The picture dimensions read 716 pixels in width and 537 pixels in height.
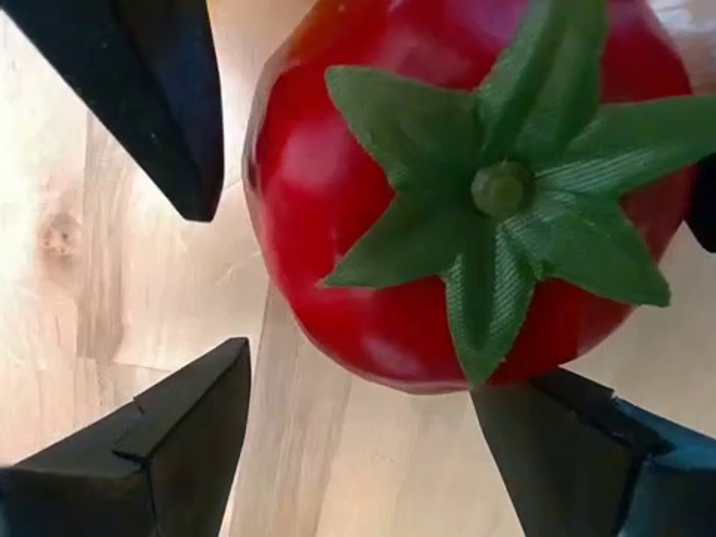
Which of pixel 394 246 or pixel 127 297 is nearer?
pixel 394 246

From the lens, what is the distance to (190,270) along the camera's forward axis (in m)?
0.118

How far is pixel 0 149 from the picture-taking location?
109 millimetres

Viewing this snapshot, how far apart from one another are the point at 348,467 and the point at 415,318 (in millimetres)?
85

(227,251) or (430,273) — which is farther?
(227,251)

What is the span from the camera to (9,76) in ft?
0.345

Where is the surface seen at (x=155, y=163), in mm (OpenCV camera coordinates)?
(-34, -18, 79)

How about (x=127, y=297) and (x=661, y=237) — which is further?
(x=127, y=297)

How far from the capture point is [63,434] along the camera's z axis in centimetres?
12.8

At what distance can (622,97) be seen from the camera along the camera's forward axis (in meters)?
0.065

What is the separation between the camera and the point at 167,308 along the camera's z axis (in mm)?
121

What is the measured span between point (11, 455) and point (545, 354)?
14.4 cm

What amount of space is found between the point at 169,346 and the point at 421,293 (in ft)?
0.274

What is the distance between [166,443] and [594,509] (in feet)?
0.195

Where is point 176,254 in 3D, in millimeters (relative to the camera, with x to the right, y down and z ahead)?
(-45, -3, 117)

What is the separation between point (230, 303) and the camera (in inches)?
4.77

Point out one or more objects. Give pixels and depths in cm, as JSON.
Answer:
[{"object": "tomato", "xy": [473, 178], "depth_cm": 6.2}]

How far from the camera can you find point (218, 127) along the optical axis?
0.293 ft
